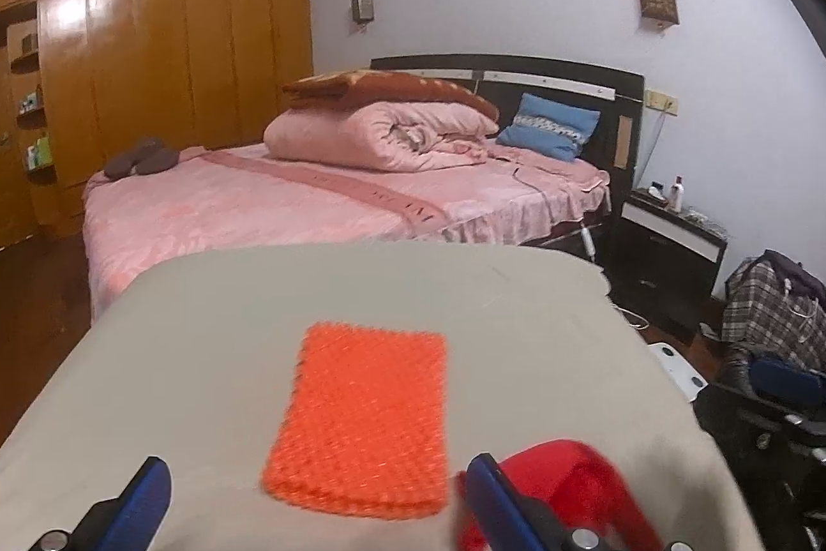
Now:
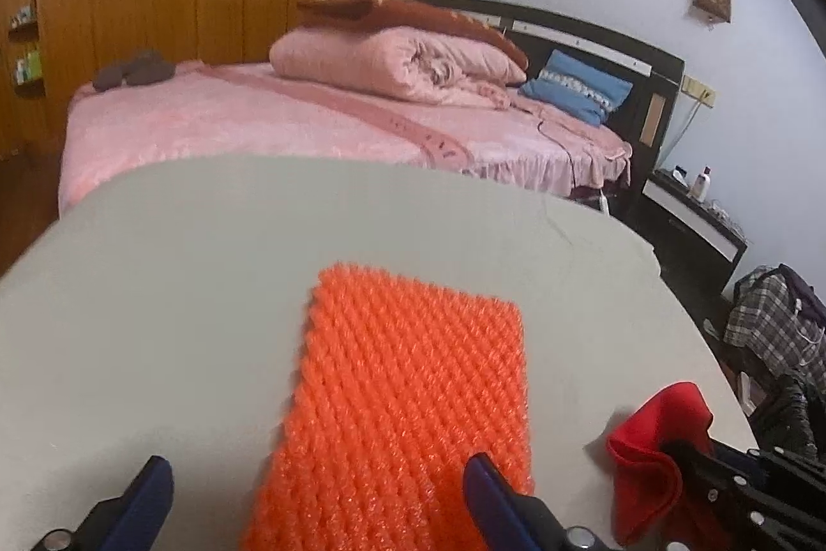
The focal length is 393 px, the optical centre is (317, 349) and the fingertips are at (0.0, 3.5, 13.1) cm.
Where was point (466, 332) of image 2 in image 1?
[405, 365]
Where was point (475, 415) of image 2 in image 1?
[412, 433]
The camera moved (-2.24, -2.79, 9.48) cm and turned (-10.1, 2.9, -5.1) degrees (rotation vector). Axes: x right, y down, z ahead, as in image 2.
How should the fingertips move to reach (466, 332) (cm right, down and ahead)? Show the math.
Match in image 1: (405, 365)
Lens distortion: too large to triangulate
Depth by eye: about 16.8 cm
Right of the camera: about 6.7 cm
Down from the camera: about -0.8 cm
Offset = (right, down, depth) - fingertips = (6.7, -0.8, 16.8) - (0.0, 3.5, 13.1) = (6.7, -4.3, 3.7) cm
Between the fingers? no
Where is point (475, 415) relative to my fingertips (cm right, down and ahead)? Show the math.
Match in image 1: (412, 433)
Lens distortion: too large to triangulate
Depth by eye: about 14.1 cm
Right of the camera: about 6.1 cm
Down from the camera: about 2.6 cm
Offset = (right, down, depth) - fingertips = (6.1, 2.6, 14.1) - (0.0, 3.5, 13.1) = (6.1, -0.9, 1.0) cm
Between the fingers? no
